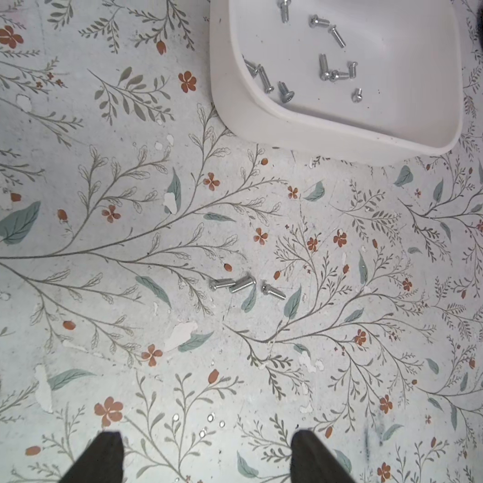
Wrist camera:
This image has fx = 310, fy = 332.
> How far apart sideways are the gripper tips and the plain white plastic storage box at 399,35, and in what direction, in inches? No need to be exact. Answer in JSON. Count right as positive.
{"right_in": 8}
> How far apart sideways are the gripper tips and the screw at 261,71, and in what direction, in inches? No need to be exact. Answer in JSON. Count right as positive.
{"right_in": 2}
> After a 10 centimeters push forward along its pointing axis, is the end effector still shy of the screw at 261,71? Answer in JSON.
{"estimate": true}
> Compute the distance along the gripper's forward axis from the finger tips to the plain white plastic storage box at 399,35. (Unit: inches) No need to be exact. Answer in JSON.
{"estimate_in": 13}
